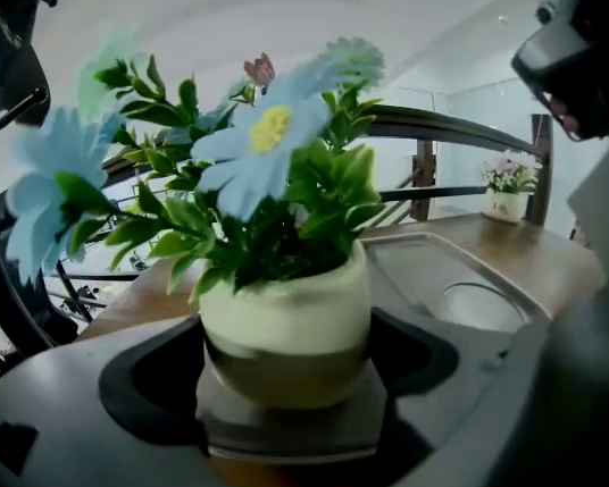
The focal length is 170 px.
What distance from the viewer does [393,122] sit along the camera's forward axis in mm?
351

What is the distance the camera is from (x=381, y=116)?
1.125ft

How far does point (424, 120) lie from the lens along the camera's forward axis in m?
0.357

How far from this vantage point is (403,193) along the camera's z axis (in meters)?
0.460
